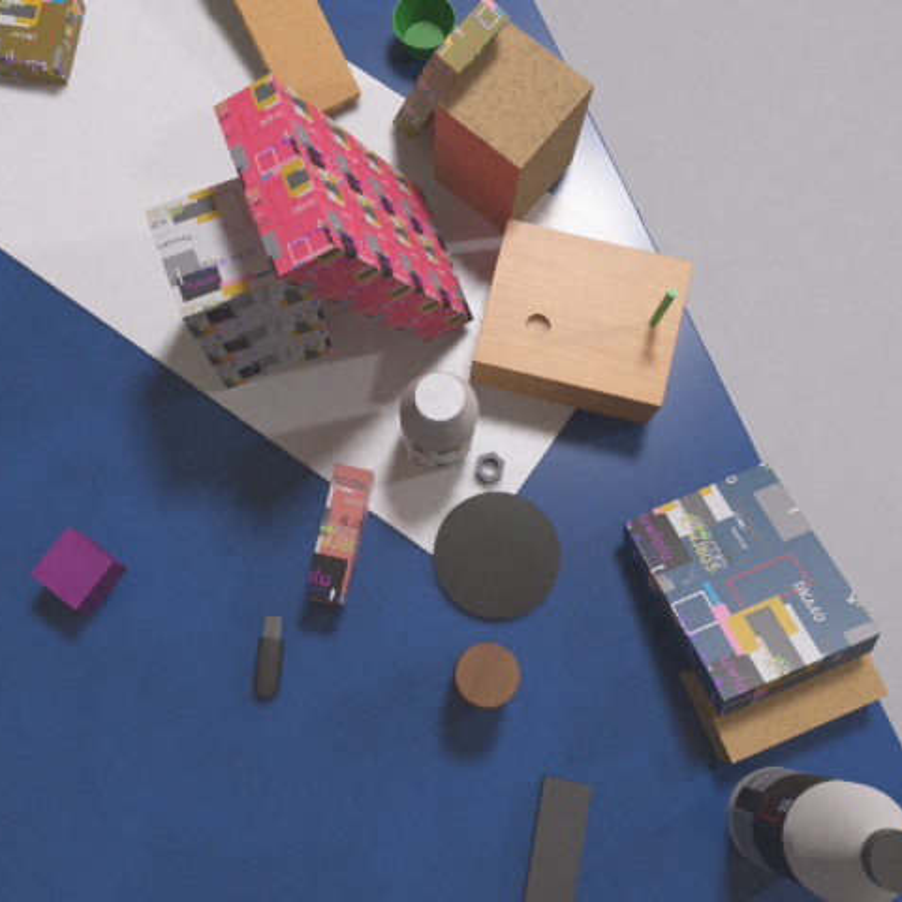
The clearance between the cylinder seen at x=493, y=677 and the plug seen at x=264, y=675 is 12 cm.
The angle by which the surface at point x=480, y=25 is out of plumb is 75 degrees.
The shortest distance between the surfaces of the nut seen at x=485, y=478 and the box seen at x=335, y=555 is 7 cm.
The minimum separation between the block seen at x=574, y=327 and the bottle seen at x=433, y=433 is 2 cm.
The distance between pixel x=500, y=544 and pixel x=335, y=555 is 12 cm.
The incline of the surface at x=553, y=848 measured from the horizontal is 0 degrees.
